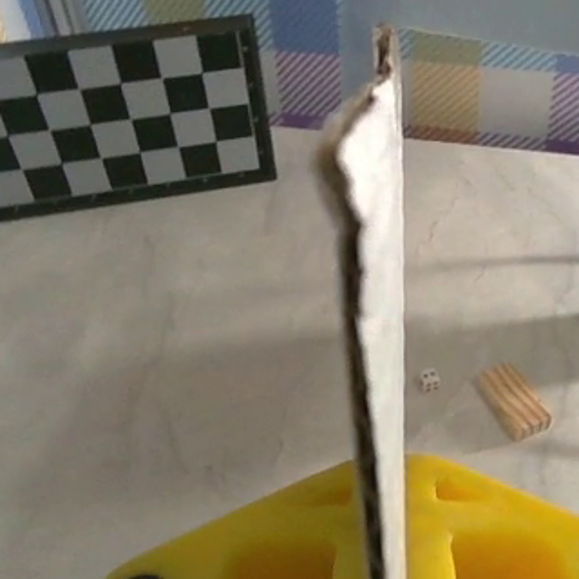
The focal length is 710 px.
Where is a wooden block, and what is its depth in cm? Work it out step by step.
Location: (516, 402)
Endpoints: (494, 414), (533, 387)
Span in the image = sqrt((533 - 494)^2 + (414 - 387)^2) = 47 px
True span: about 3.7 cm
Depth = focal length * true span / span in the image = 710 * 3.7 / 47 = 55.9 cm
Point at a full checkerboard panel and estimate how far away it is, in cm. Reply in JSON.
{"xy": [71, 120], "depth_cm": 70.8}
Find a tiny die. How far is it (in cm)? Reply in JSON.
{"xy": [429, 379], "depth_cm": 56.6}
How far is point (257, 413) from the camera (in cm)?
54.7
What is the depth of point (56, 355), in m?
0.601
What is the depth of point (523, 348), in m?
0.591
